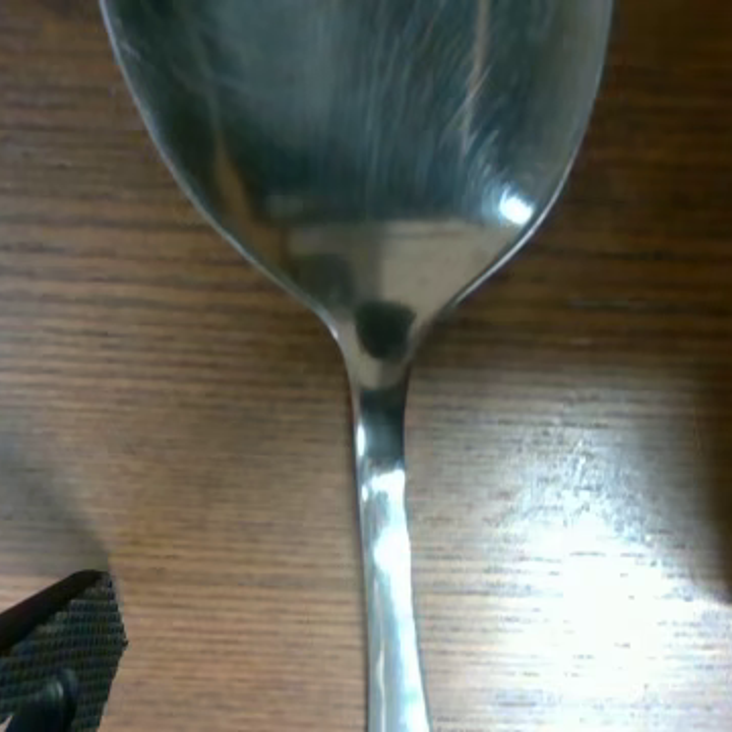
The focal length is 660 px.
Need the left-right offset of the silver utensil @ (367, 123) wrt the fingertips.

Left 0.005 m.

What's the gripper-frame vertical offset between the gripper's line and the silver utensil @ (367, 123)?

Up 0.066 m.

